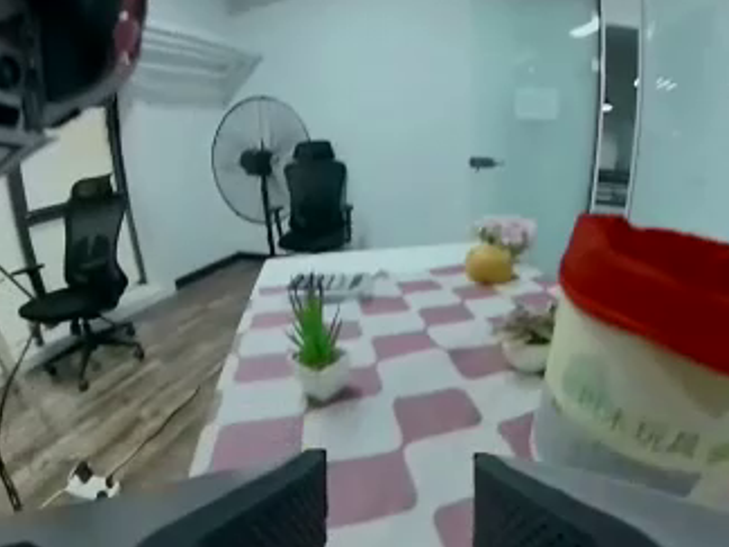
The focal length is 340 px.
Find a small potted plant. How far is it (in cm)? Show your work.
Location: (525, 334)
Opposite edges: (525, 307), (525, 372)
Apparent size = 372 − 307 = 65 px
Physical size ≈ 7.5 cm
Distance from the camera = focal length × physical size / apparent size = 340 × 7.5 / 65 = 39.2 cm
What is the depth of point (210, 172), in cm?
297.6
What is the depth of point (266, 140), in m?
1.920
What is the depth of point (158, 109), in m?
2.287
